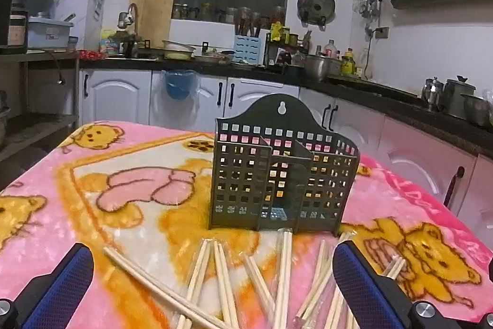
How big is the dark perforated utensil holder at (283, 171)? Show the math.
Actual size ≈ 17.2 cm
Edges: (282, 227), (289, 96)
Apparent size = √((289 − 282)² + (227 − 96)²) = 131 px
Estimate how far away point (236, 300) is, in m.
0.240
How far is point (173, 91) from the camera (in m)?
1.476
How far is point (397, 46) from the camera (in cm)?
136.6
